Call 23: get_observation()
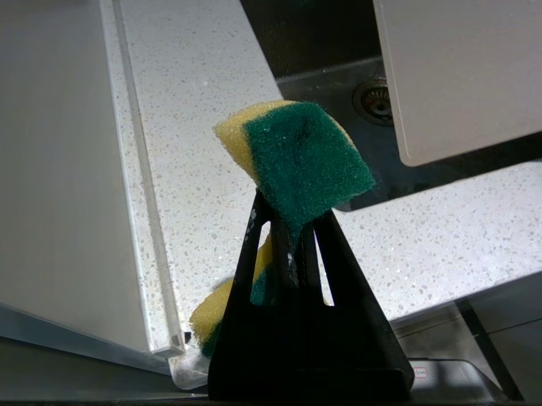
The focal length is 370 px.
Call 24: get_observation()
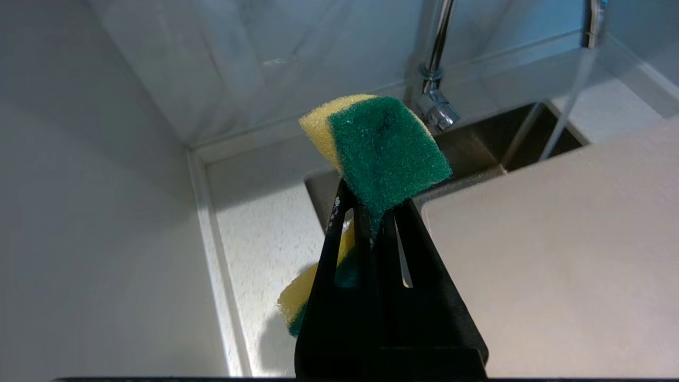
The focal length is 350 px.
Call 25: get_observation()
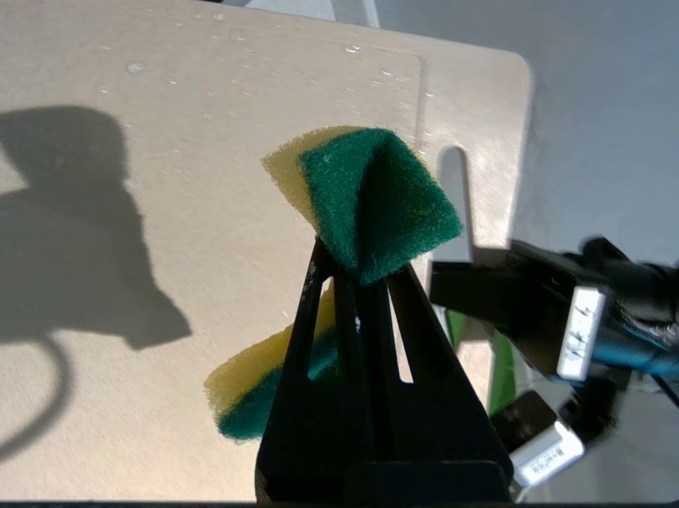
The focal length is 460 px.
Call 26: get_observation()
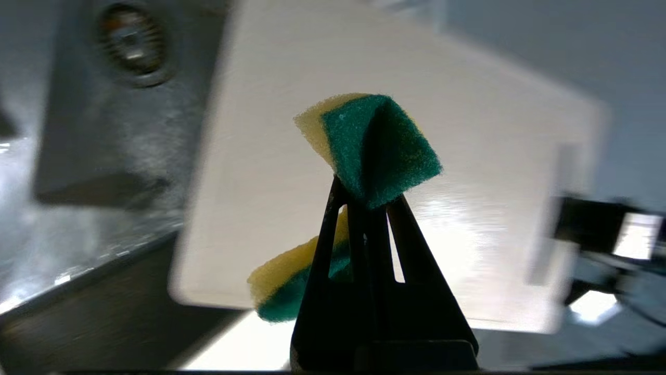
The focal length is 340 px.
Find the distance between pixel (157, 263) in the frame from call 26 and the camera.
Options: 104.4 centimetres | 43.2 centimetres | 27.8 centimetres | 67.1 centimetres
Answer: 43.2 centimetres
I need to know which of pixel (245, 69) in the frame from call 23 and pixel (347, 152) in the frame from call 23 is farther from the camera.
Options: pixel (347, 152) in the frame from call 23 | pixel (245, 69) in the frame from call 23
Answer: pixel (245, 69) in the frame from call 23
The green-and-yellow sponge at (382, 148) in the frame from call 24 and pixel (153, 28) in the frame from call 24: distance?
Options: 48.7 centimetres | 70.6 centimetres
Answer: 48.7 centimetres
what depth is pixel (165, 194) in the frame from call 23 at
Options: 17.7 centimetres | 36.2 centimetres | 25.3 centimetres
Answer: 36.2 centimetres
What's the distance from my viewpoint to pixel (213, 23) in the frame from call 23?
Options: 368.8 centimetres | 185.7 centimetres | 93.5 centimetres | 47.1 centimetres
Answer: 47.1 centimetres
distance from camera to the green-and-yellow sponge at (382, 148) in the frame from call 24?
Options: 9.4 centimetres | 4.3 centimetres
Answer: 9.4 centimetres
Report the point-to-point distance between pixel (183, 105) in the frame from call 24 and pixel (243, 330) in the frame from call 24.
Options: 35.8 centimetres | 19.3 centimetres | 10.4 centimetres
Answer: 35.8 centimetres
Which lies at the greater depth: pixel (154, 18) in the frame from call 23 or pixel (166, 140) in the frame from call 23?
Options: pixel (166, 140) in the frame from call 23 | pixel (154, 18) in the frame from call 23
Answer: pixel (154, 18) in the frame from call 23
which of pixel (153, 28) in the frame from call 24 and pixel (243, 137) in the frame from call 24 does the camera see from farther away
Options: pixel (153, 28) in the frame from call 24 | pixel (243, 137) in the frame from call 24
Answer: pixel (243, 137) in the frame from call 24
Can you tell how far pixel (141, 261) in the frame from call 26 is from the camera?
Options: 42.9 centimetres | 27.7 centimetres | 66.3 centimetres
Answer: 42.9 centimetres
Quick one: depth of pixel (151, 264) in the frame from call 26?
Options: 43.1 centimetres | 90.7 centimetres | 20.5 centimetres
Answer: 43.1 centimetres
